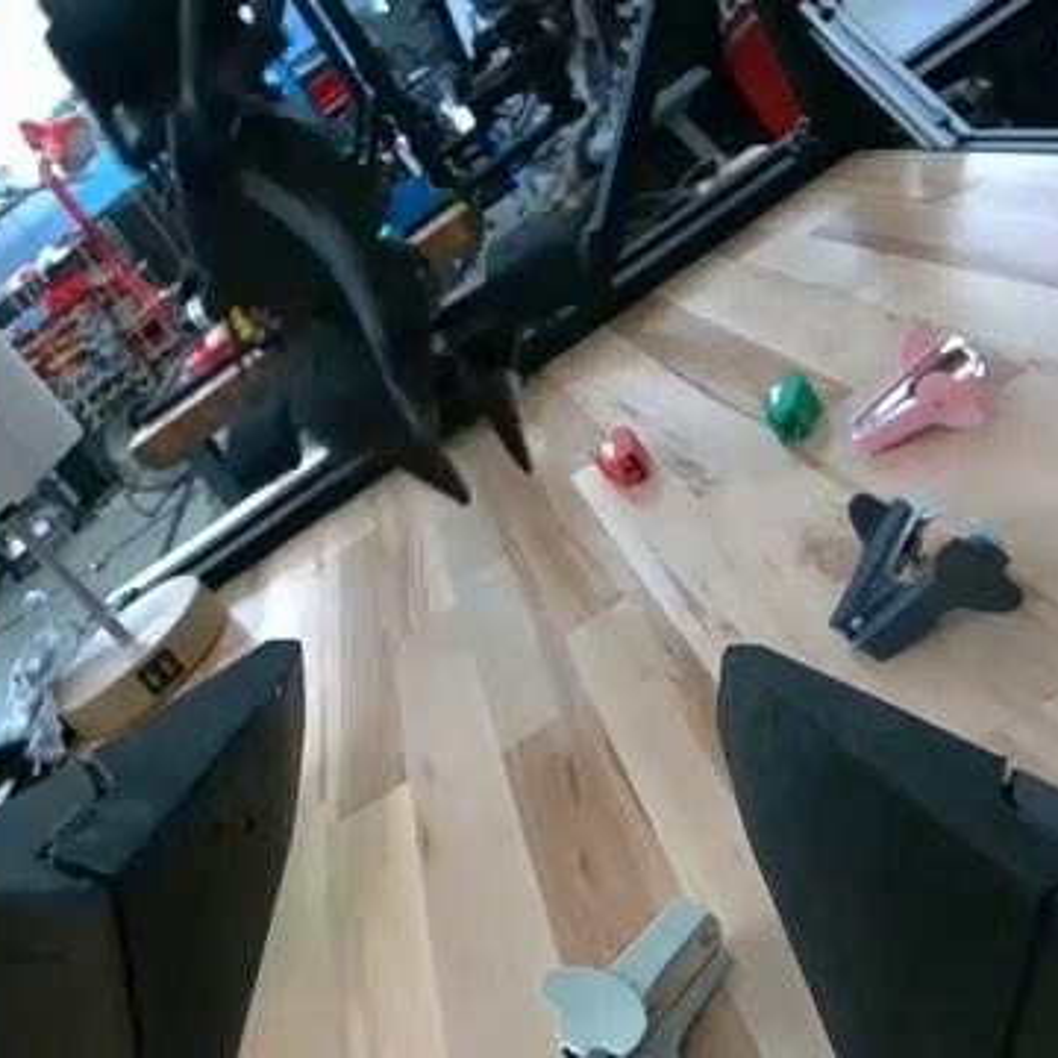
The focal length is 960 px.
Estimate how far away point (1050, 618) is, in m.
0.287
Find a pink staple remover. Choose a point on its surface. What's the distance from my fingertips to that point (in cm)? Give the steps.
Where the fingertips would meet: at (524, 705), depth: about 11.0 cm
Pink staple remover: at (936, 395), depth: about 37.9 cm
Ahead = object depth - fingertip depth = 37.9 - 11.0 = 26.9 cm
Right of the fingertips: about 19.0 cm
Down from the fingertips: about -7.7 cm
Straight-line distance = sqrt(ahead^2 + right^2 + down^2) = sqrt(26.9^2 + 19.0^2 + (-7.7)^2) = 33.8 cm
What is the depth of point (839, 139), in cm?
71.2
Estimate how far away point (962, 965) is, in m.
0.067
